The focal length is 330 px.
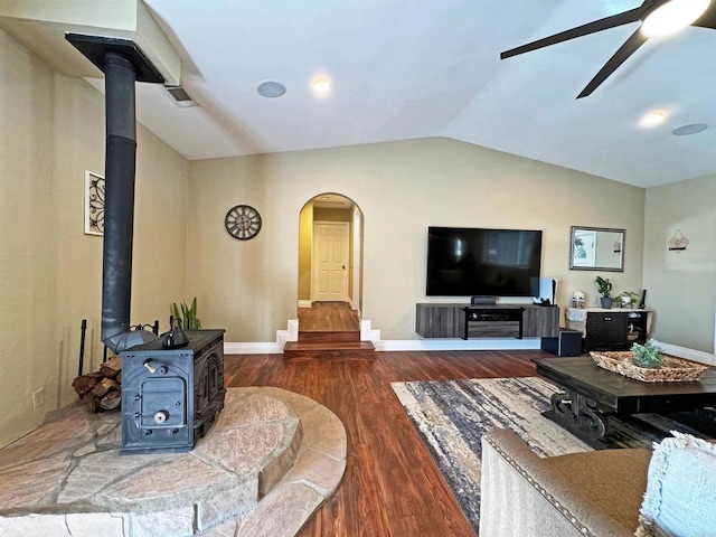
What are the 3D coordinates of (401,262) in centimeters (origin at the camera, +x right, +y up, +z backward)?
(65, 9, -492)

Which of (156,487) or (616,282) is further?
(616,282)

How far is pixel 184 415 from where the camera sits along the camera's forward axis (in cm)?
189

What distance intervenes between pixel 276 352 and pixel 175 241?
1994mm

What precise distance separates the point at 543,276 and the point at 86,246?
573 cm

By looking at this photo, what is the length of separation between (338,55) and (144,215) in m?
2.53

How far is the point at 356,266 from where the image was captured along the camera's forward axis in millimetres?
6289

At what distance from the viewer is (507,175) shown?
513cm

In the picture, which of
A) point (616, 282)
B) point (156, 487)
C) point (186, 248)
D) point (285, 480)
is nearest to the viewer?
point (156, 487)

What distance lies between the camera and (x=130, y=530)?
4.99ft

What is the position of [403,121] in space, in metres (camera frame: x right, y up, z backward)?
(0.57, 1.86, -4.14)

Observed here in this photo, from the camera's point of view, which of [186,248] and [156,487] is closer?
[156,487]

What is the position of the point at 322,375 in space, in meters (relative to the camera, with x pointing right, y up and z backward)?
(-0.41, -1.24, -3.79)

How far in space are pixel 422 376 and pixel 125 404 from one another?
2884 millimetres

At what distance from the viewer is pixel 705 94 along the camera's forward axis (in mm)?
3203

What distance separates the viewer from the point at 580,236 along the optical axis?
5293 mm

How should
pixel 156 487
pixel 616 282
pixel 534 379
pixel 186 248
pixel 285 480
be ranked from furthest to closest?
pixel 616 282 → pixel 186 248 → pixel 534 379 → pixel 285 480 → pixel 156 487

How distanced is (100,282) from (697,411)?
196 inches

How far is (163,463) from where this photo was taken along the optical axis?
70.5 inches

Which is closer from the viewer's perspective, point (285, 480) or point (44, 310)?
point (285, 480)

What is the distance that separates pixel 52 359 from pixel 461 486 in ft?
9.54

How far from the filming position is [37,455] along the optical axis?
1821 millimetres

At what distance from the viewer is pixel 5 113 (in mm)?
1975
